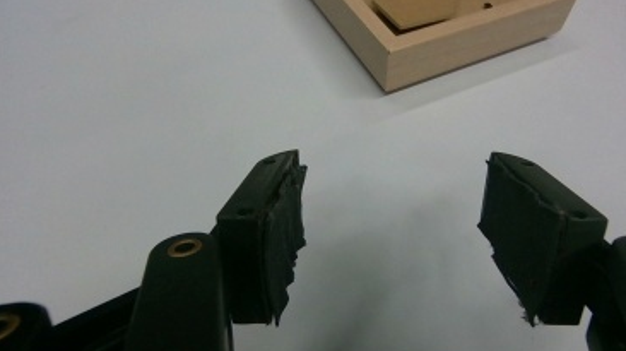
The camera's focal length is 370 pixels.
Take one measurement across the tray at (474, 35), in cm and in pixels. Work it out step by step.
True size ~ 13.3 cm
Edge pixels: (334, 27), (560, 27)
Size in the image = 560 - 334 = 226 px
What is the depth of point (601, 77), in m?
0.208
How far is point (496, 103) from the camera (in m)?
0.195
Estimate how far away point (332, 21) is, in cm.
22.3
